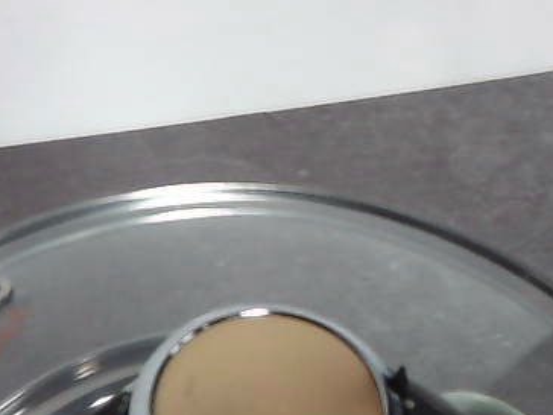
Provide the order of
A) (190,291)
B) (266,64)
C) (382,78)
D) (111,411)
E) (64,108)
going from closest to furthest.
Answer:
(111,411) < (190,291) < (64,108) < (266,64) < (382,78)

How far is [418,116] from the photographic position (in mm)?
830

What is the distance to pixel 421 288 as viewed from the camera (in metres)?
0.561

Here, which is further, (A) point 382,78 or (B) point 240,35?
(A) point 382,78

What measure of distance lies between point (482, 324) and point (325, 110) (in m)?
0.367

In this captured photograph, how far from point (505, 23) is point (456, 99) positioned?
110 mm

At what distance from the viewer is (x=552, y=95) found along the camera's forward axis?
91.5cm

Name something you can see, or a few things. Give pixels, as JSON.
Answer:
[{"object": "glass lid", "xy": [222, 242]}]

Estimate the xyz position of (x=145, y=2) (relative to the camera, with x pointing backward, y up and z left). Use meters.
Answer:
(-0.678, 0.195, 0.126)

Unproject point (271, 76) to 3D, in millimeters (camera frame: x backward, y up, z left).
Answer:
(-784, 145, 6)

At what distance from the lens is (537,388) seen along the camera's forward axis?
1.580ft

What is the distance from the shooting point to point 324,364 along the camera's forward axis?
0.104 m

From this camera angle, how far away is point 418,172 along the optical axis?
71.9 centimetres

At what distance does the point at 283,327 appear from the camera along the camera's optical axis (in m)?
0.110

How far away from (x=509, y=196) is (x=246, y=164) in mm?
264

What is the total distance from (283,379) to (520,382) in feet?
1.412

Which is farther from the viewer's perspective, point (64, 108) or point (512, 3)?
point (512, 3)

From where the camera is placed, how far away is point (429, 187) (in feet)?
2.282
